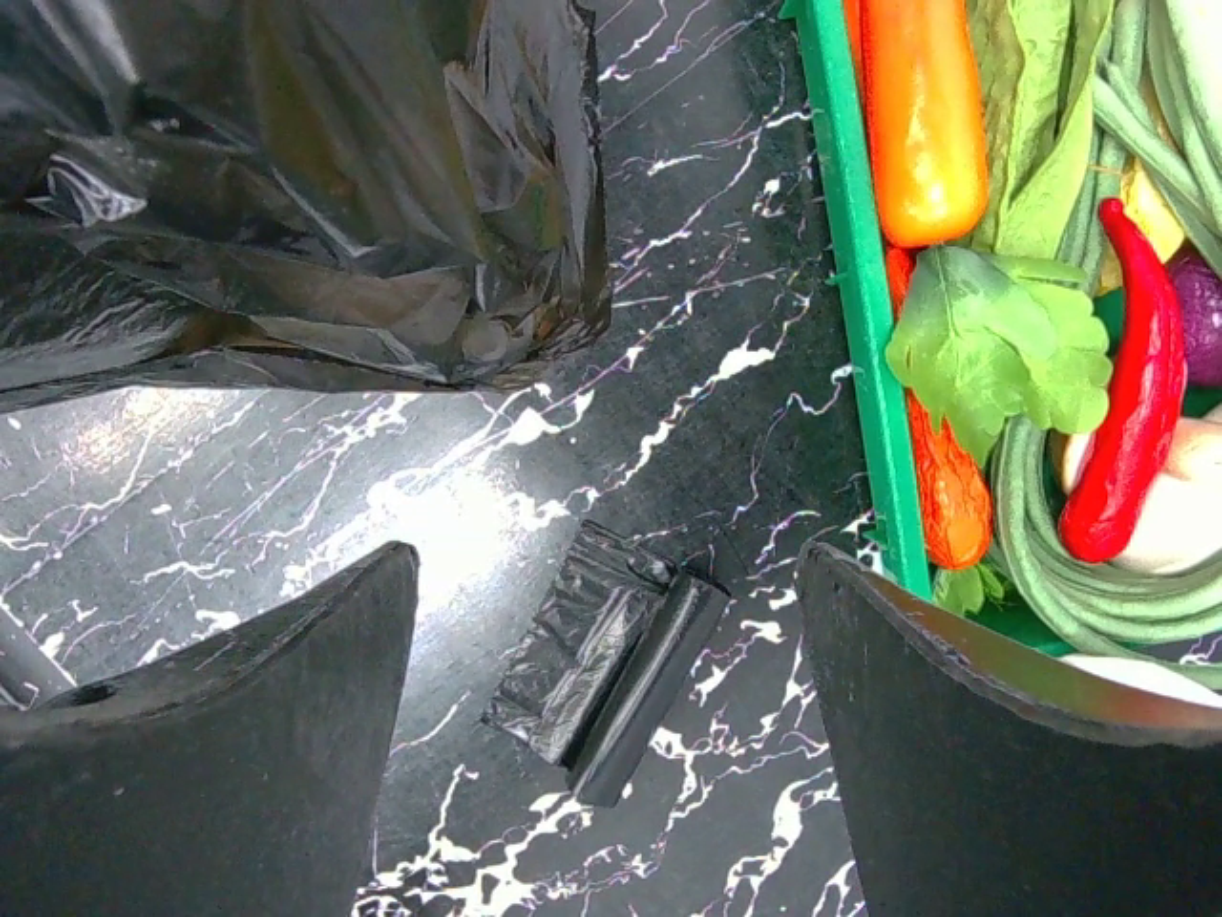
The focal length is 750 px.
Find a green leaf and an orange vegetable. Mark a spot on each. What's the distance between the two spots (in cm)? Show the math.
Green leaf: at (990, 344), depth: about 30.9 cm
Orange vegetable: at (923, 81), depth: about 28.6 cm
Gap across the image: about 10.5 cm
Depth gap = 30.9 - 28.6 = 2.3 cm
Straight-line distance = sqrt(gap across the image^2 + depth gap^2) = sqrt(10.5^2 + 2.3^2) = 10.7 cm
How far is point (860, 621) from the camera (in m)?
0.11
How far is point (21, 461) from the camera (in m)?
0.35
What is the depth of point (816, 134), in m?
0.35
